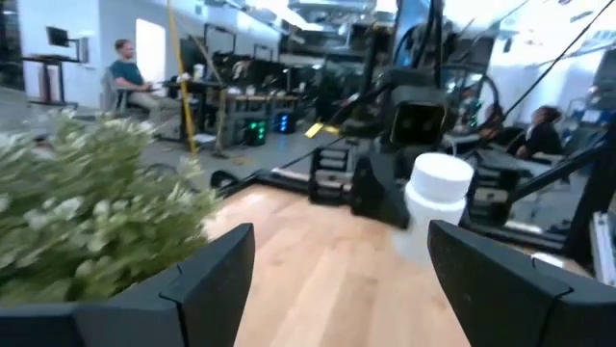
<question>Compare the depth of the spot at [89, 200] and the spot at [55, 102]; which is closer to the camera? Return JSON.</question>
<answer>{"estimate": "spot at [89, 200]"}</answer>
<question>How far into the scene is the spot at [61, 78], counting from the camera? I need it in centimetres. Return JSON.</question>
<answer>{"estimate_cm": 465.2}</answer>
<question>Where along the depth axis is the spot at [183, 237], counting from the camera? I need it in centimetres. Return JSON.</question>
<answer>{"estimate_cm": 19.4}</answer>
